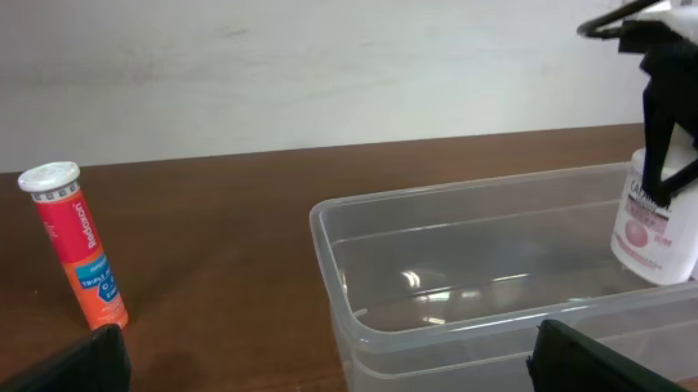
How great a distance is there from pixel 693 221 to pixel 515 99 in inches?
15.78

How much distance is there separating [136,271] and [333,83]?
1.186 ft

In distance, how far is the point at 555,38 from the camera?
619mm

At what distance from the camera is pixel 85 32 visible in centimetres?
52.0

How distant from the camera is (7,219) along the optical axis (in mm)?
471

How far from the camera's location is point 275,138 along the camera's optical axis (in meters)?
0.624

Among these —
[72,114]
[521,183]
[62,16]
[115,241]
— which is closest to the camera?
[521,183]

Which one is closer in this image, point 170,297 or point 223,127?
point 170,297

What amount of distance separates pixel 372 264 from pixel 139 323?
0.193 meters

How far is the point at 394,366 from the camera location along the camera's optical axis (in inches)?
8.07

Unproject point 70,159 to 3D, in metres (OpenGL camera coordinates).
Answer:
(-0.404, 0.053, -0.590)

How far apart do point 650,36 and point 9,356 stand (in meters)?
0.505

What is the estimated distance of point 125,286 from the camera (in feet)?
1.209

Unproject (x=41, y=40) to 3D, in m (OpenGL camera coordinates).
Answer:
(-0.391, 0.198, -0.515)

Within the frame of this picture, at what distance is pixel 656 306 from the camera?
0.219m

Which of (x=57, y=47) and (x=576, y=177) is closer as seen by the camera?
(x=576, y=177)

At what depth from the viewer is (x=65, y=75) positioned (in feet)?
1.765

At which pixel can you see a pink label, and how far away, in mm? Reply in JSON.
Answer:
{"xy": [658, 227], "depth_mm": 314}
